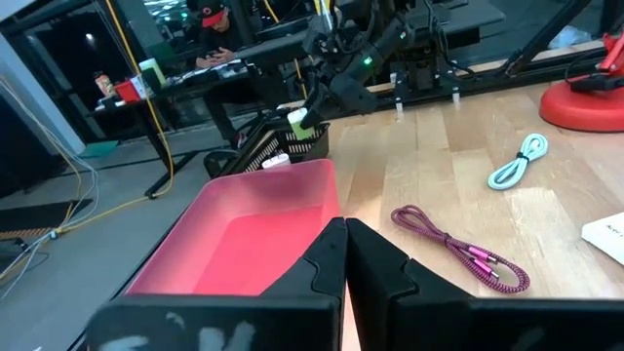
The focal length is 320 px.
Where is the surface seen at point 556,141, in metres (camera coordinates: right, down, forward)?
(0.319, -0.049, 0.414)

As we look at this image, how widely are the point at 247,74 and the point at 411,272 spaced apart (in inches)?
75.64

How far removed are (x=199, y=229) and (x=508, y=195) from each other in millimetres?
377

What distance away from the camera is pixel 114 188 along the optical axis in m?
2.968

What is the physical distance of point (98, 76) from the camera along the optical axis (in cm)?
234.0

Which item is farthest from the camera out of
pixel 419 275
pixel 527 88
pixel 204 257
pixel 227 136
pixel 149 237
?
pixel 227 136

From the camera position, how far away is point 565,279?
25.9 cm

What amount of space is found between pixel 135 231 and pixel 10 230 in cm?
157.7

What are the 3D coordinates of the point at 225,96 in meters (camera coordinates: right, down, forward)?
(-0.656, -0.607, 2.315)

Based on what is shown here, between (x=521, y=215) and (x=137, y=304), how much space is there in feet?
1.231

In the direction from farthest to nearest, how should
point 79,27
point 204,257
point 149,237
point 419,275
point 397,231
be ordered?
point 79,27
point 149,237
point 204,257
point 397,231
point 419,275

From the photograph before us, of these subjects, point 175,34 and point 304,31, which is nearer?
point 304,31

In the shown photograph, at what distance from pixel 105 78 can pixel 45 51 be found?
6.215 feet

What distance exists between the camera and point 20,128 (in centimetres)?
349.1

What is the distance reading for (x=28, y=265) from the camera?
2229mm

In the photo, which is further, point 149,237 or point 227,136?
point 227,136

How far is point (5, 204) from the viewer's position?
3469mm

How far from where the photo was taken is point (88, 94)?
362.2cm

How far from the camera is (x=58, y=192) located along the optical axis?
3.306m

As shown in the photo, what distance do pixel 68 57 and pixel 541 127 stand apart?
4.439 m

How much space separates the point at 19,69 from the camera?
3.431 meters

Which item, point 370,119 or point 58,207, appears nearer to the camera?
point 370,119

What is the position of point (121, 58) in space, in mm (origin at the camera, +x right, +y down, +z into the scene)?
(-2066, -1278, 3337)
